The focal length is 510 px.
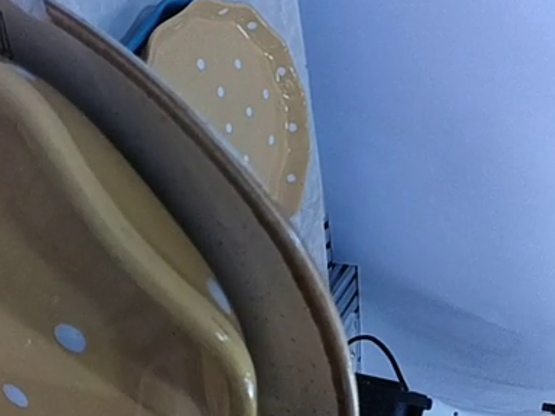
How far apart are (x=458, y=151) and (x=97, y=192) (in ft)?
1.839

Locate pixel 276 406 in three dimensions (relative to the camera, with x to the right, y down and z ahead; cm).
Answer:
(0.0, 3.5, 8.5)

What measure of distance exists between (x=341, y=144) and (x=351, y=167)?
0.106ft

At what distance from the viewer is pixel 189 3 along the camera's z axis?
31.0 cm

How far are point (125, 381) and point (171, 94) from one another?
62mm

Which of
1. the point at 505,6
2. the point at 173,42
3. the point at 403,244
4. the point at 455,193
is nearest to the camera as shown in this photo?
the point at 173,42

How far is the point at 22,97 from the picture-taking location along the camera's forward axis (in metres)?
0.065

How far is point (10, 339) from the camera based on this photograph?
0.106 meters

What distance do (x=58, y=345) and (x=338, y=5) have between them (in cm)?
54.2

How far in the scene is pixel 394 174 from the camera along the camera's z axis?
624 mm

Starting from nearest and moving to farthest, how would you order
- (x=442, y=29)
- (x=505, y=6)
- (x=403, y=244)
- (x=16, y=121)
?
1. (x=16, y=121)
2. (x=505, y=6)
3. (x=442, y=29)
4. (x=403, y=244)

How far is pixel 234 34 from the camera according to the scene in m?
0.360

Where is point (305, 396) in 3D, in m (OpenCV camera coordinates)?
(0.005, 0.032, 0.082)

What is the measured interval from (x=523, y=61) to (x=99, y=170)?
0.535m

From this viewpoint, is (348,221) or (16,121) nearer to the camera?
(16,121)

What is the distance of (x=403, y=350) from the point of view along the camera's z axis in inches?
28.89

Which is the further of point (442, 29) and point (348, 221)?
point (348, 221)

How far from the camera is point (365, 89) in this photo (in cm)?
59.1

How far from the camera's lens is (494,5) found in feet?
1.580

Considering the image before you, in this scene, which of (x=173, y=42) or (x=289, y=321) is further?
(x=173, y=42)

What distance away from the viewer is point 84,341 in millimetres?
98

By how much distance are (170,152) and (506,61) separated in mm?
525

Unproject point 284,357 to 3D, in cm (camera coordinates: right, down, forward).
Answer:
(0.1, 2.4, 8.1)
